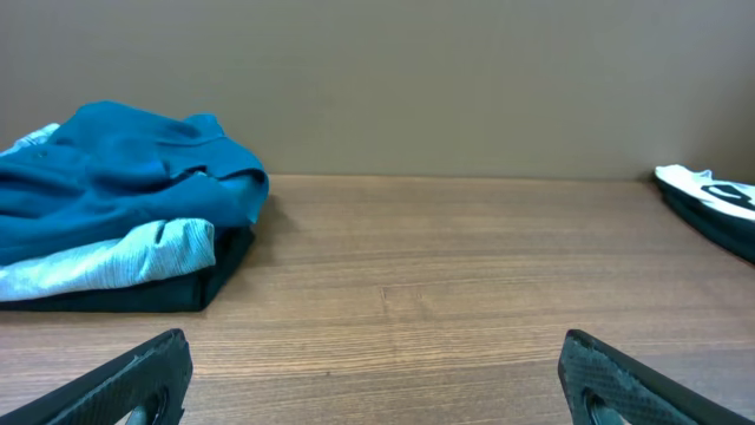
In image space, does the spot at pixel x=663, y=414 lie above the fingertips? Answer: No.
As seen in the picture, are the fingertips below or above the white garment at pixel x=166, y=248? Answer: In the picture, the fingertips are below the white garment at pixel x=166, y=248.
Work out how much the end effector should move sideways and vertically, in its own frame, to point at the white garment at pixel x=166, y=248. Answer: Shift 17.2 centimetres to the left and 9.0 centimetres down.
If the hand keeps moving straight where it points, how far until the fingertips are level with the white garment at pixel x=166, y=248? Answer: About 19.5 centimetres, forward only.
